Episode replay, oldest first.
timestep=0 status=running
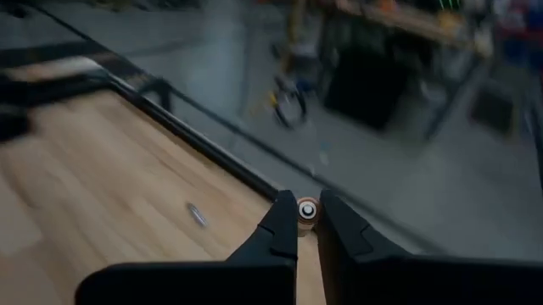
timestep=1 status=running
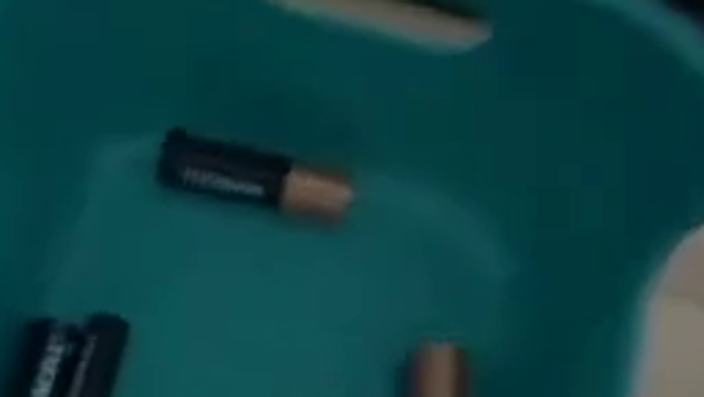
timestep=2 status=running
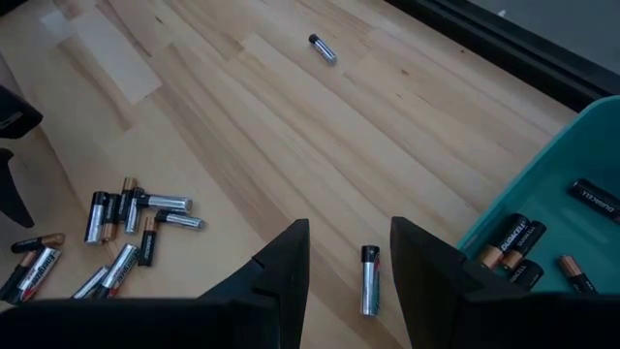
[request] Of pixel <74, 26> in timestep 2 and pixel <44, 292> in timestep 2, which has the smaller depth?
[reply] Pixel <44, 292> in timestep 2 is closer.
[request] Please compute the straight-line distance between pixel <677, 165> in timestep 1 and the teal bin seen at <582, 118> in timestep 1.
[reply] My estimate is 0.02 m.
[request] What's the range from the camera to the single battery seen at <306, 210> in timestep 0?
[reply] Depth: 0.10 m.
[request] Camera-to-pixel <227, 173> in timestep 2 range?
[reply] The camera is 0.29 m from pixel <227, 173> in timestep 2.
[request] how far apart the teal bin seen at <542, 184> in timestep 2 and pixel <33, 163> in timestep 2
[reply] Best guess: 0.49 m.
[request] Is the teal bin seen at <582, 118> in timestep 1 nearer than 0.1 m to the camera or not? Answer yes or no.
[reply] No
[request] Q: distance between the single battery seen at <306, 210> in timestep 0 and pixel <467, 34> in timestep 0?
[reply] Around 2.57 m, point to point.
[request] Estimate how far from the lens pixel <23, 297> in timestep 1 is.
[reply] 0.21 m or so.
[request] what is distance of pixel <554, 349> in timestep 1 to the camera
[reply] The depth is 0.21 m.
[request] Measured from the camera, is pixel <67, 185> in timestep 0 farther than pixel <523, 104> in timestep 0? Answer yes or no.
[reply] No
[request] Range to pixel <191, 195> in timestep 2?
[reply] Approximately 0.29 m.
